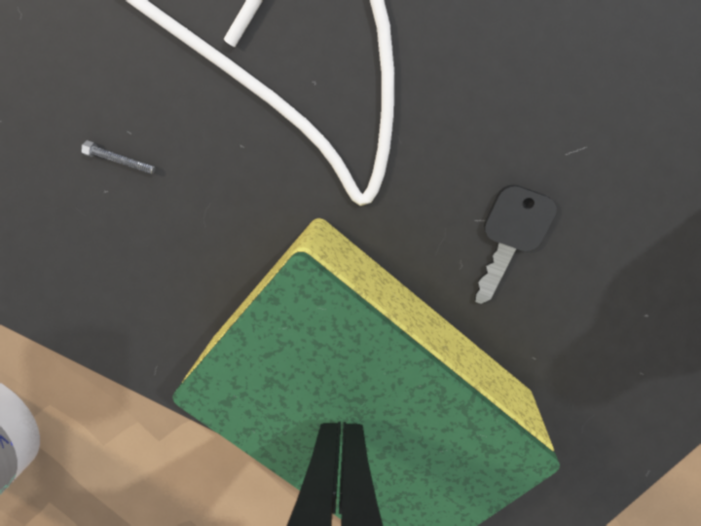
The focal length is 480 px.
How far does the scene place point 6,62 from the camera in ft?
0.551

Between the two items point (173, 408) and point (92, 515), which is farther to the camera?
point (92, 515)

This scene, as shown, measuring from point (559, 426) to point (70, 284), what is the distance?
0.210 m

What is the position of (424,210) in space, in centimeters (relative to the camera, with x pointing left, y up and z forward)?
(-2.6, 1.9, 17.2)

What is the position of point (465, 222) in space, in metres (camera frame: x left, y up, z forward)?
(-0.041, 0.014, 0.172)

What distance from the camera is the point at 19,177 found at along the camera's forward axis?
0.603ft

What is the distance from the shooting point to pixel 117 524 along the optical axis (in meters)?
0.255

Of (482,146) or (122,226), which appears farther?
(122,226)

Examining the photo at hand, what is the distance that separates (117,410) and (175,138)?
0.436 ft

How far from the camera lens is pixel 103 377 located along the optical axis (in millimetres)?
218

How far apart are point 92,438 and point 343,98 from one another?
0.199 m

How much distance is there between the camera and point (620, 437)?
199 mm

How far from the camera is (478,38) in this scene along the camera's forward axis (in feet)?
0.492

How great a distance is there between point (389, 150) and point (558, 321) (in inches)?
3.57

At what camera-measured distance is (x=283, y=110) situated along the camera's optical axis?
0.160 meters

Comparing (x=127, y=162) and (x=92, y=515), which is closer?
(x=127, y=162)

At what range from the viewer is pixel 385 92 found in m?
0.155
